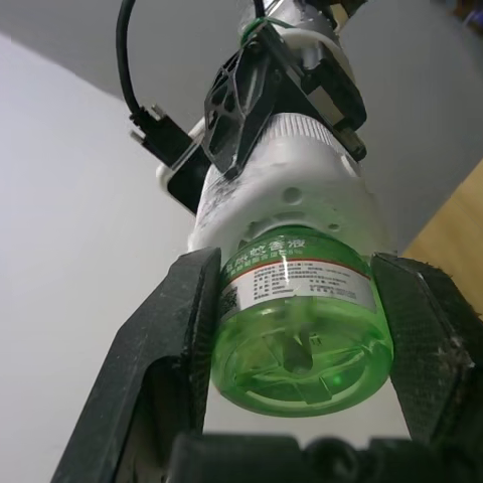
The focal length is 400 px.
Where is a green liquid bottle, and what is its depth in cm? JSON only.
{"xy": [305, 347], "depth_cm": 8.5}
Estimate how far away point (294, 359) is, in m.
0.09
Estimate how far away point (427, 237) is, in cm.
56.4
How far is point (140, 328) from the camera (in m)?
0.07
